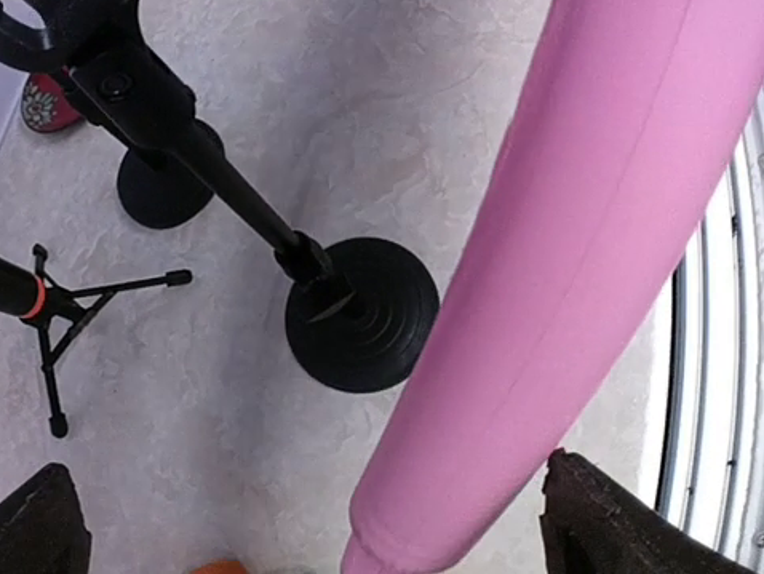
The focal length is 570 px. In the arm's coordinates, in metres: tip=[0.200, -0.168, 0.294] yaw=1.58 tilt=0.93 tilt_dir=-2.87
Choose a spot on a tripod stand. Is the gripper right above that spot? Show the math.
Tripod stand: at (32, 304)
Where the gripper would land: (343, 489)
Offset right in the image ≈ -0.252 m
Offset up in the image ≈ 0.101 m
Image right, in the arm's axes = (cos(yaw), sin(yaw)) = (cos(1.58), sin(1.58)) = (-0.009, 1.000)
Image up, in the arm's axes = (-sin(yaw), cos(yaw)) = (-1.000, -0.009)
Move = offset right * image right + offset up * image up = -0.252 * (-0.009, 1.000) + 0.101 * (-1.000, -0.009) = (-0.099, -0.253) m
Goal = tip + move = (0.200, -0.168) + (-0.099, -0.253) = (0.101, -0.421) m
Distance to move = sqrt((-0.099)^2 + (-0.253)^2) = 0.272 m
Lined up (within 0.02 m)? 0.272 >= 0.02, so no
